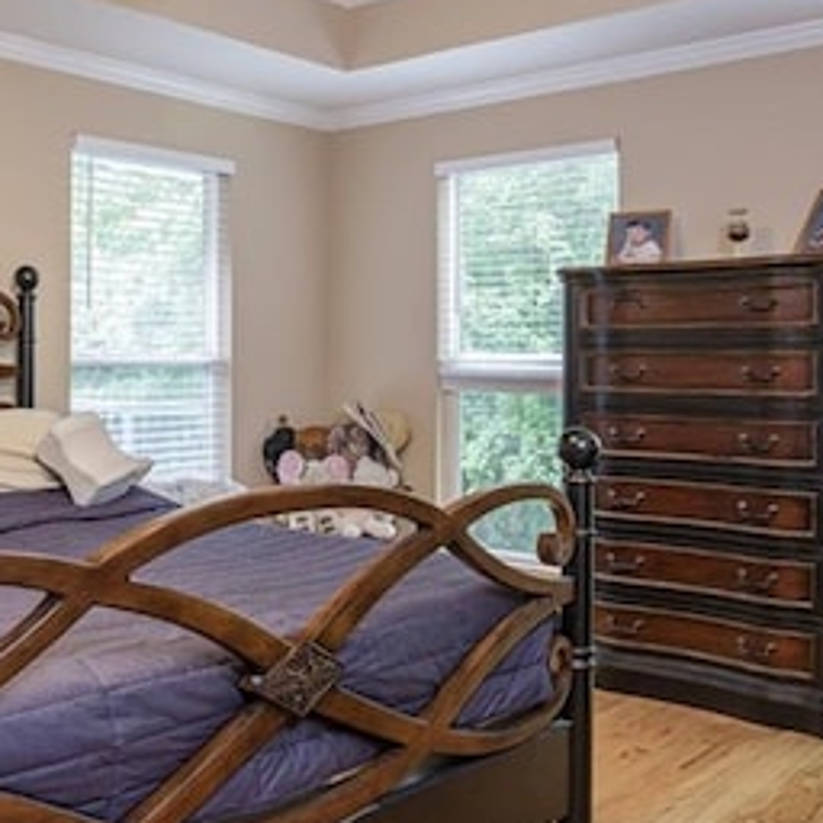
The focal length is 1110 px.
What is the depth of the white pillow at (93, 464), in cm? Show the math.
Opposite edges: (50, 426), (126, 493)
Physical size ≈ 31.3 cm
Size in the image = √((126 − 50)² + (493 − 426)²) = 101 px
Distance from the camera = focal length × physical size ÷ size in the image = 1110 × 31.3 ÷ 101 = 344.0 cm
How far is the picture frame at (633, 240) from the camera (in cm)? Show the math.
Opposite edges: (605, 237), (671, 237)
Physical size ≈ 25.5 cm
Size in the image = 671 − 605 = 66 px
Distance from the camera = focal length × physical size ÷ size in the image = 1110 × 25.5 ÷ 66 = 428.9 cm
